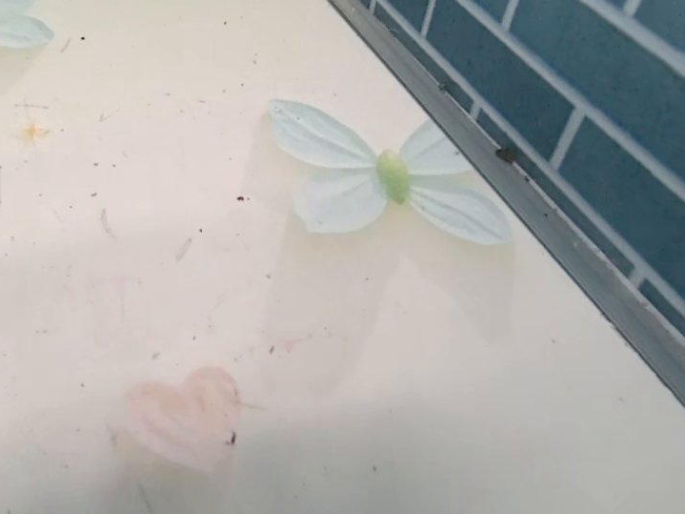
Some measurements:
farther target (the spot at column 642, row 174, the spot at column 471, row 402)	the spot at column 642, row 174
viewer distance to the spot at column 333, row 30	36 centimetres
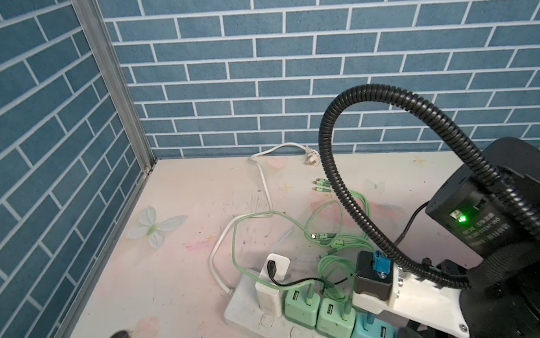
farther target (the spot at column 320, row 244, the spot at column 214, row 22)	the spot at column 214, row 22
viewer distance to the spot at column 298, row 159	67 centimetres
